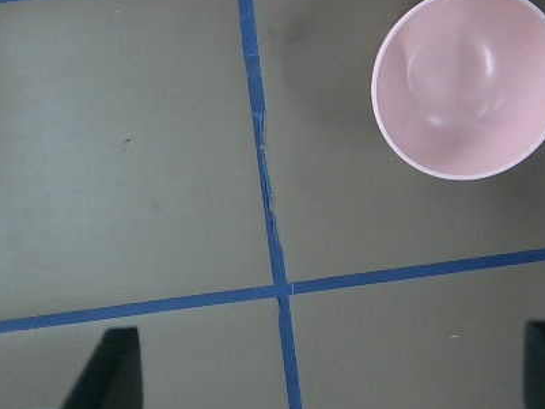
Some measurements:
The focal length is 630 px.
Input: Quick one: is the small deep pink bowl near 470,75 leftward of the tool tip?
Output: No
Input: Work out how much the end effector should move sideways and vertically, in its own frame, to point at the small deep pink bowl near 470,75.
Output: Right 4.6 inches, up 2.1 inches
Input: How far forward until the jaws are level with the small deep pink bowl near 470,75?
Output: About 11.1 inches
